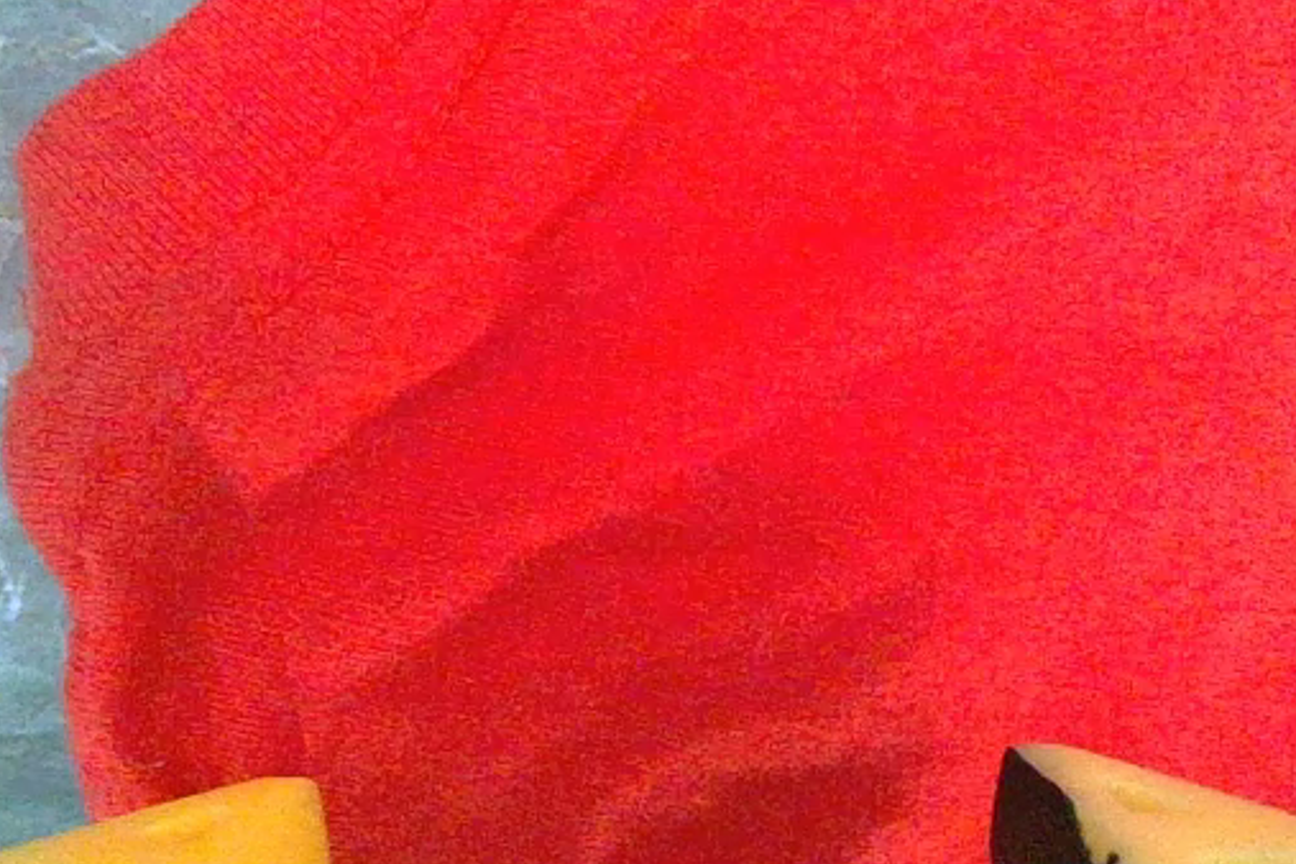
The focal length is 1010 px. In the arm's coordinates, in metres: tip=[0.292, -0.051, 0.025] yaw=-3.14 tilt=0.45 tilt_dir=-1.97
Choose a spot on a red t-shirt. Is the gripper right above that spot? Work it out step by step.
Red t-shirt: pixel (862, 325)
Going straight down, the gripper lands at: (635, 750)
Error right in the image ≈ 0.025 m
Error up in the image ≈ 0.044 m
Image right, in the arm's axes = (cos(yaw), sin(yaw)) = (cos(-3.14), sin(-3.14)) = (-1.000, -0.002)
Image up, in the arm's axes = (-sin(yaw), cos(yaw)) = (0.002, -1.000)
Move = error right × image right + error up × image up = 0.025 × (-1.000, -0.002) + 0.044 × (0.002, -1.000) = (-0.025, -0.044) m
Target = tip + move = (0.292, -0.051) + (-0.025, -0.044) = (0.267, -0.095) m
Distance to move = √((-0.025)² + (-0.044)²) = 0.051 m
Lined up (within 0.02 m)? 0.051 ≥ 0.02, so no
